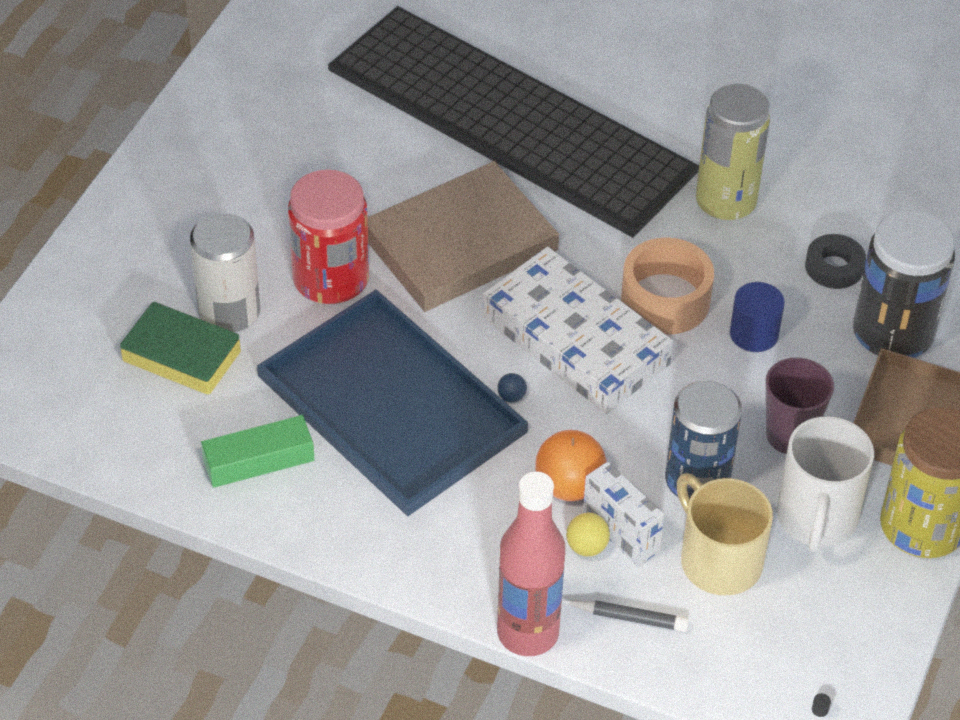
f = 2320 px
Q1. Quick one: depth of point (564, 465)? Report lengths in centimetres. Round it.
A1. 227

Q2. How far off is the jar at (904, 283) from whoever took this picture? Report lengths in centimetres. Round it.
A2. 235

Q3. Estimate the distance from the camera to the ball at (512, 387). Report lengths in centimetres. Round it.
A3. 238

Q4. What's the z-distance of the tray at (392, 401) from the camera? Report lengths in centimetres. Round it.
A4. 240

